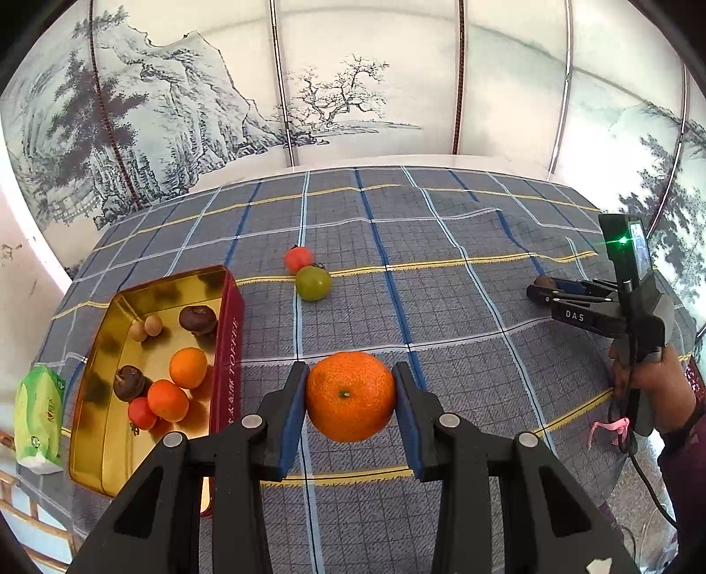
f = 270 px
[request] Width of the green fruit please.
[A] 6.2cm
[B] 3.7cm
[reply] B
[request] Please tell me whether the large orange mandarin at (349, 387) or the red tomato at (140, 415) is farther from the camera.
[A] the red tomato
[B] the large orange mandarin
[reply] A
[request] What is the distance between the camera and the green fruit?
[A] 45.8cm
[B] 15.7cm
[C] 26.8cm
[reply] C
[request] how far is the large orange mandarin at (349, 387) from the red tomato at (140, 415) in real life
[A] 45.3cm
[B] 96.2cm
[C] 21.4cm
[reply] C
